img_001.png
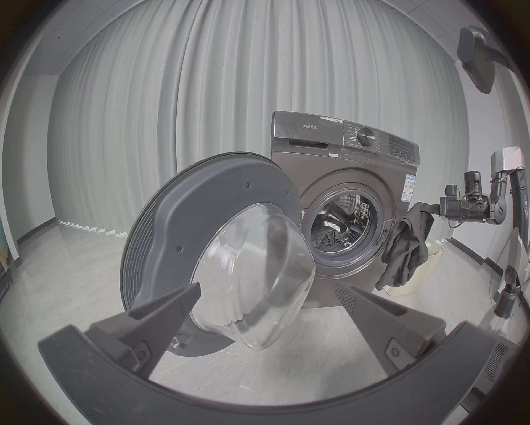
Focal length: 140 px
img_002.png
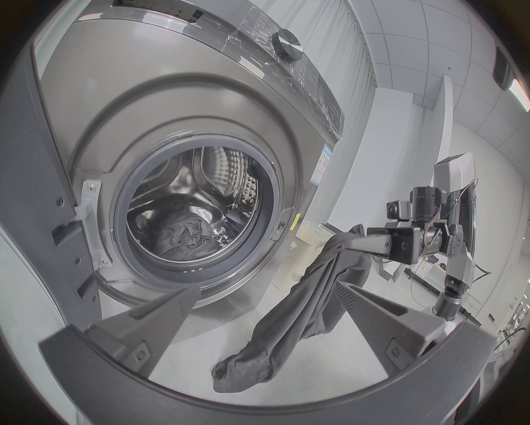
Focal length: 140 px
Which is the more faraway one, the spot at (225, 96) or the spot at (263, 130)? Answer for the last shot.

The spot at (263, 130) is the farther one.

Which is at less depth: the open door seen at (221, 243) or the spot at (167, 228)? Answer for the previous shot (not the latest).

The closer one is the spot at (167, 228).

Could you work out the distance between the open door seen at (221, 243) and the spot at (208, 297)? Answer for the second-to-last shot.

Estimated: 8.4 cm.

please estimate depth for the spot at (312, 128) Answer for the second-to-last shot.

That's 38.5 cm.

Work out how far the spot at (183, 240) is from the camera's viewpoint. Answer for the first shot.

I'd say 15.6 cm.

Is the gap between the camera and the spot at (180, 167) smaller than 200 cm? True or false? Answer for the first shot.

true

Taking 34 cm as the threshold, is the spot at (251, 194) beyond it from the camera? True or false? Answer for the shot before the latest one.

false

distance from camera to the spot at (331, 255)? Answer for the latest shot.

I'd estimate 19.1 cm.

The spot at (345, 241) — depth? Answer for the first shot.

Roughly 67.9 cm from the viewpoint.

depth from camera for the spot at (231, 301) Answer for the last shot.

The depth is 41.5 cm.

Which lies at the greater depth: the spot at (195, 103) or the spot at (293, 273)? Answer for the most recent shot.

The more distant is the spot at (293, 273).

